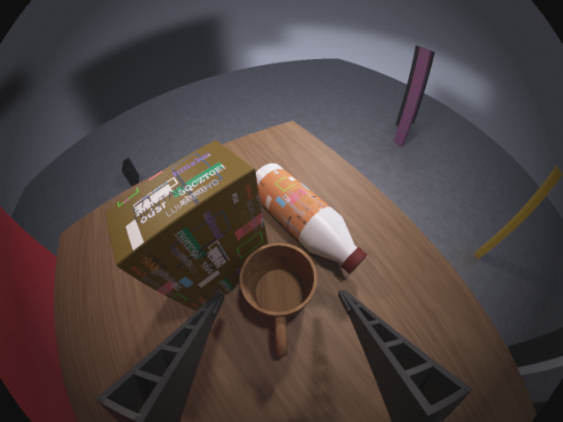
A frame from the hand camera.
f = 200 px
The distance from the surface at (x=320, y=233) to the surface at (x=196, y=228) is 13 centimetres.
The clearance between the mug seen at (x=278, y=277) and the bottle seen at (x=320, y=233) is 2 centimetres.
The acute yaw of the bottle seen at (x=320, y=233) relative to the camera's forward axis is 37°.
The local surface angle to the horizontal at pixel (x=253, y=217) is 90°.
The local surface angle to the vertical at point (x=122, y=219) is 90°.
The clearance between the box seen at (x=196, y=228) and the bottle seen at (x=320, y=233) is 3 centimetres.
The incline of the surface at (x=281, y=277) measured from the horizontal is 0°.
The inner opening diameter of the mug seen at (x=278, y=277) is 6 centimetres.
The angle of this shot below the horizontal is 53°.
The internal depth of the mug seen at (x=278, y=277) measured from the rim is 5 centimetres.
